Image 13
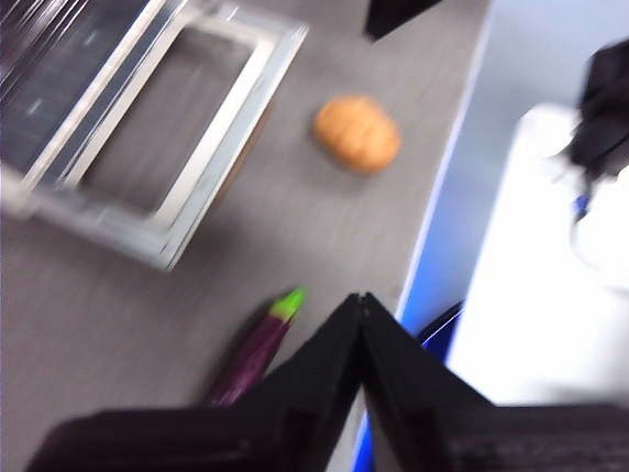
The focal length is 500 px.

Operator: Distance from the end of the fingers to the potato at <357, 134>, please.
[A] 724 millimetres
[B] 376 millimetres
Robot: B
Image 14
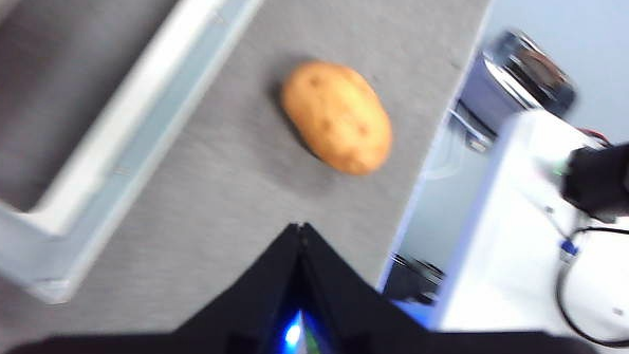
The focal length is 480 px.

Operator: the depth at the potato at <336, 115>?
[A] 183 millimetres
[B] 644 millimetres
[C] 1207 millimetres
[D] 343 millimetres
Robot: D
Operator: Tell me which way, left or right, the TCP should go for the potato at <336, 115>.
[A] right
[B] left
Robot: A
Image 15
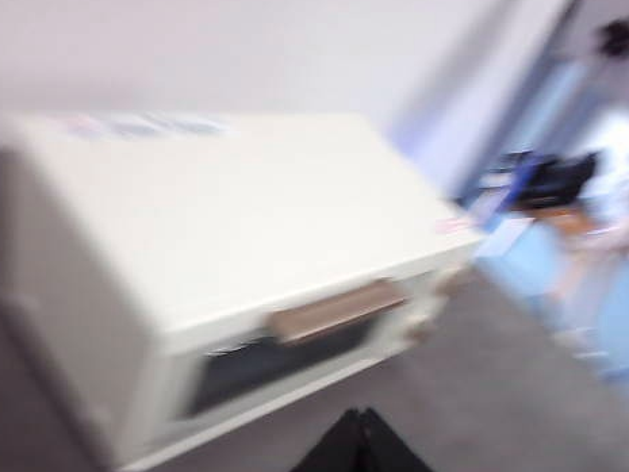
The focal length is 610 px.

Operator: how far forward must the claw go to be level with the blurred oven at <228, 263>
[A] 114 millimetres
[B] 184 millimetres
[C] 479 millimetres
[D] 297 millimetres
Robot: D
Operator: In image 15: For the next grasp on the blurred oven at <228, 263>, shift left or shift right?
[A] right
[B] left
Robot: B
